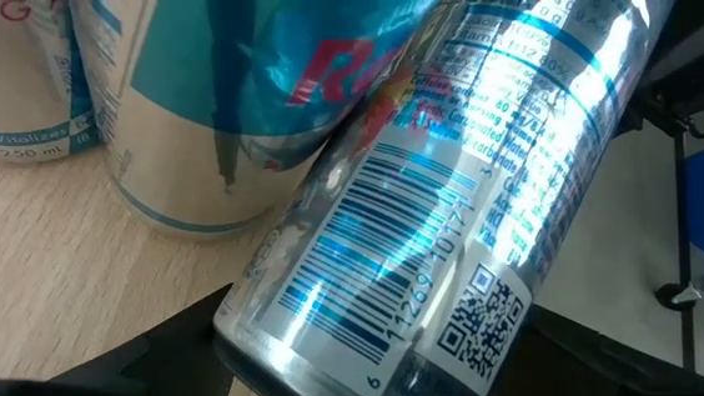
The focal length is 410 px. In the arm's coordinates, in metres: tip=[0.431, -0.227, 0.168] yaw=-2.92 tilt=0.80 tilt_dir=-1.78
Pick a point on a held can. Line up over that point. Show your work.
Held can: pixel (412, 237)
Spot straight below the gripper: (352, 299)
Gap right in the picture ≈ -0.011 m, ignoring height (the point only appears right of the landing spot because of the viewpoint)
Gap up in the picture ≈ 0.001 m
Picture right, in the arm's axes = (cos(yaw), sin(yaw)) = (cos(-2.92), sin(-2.92)) = (-0.976, -0.220)
Picture up, in the arm's axes = (-sin(yaw), cos(yaw)) = (0.220, -0.976)
Move = gap right * picture right + gap up * picture up = -0.011 * (-0.976, -0.220) + 0.001 * (0.220, -0.976) = (0.011, 0.001) m
Target = tip + move = (0.431, -0.227) + (0.011, 0.001) = (0.442, -0.226) m
Distance to move = sqrt(0.011^2 + 0.001^2) = 0.011 m
Lined up before the move (within 0.02 m)? 0.011 < 0.02, so yes
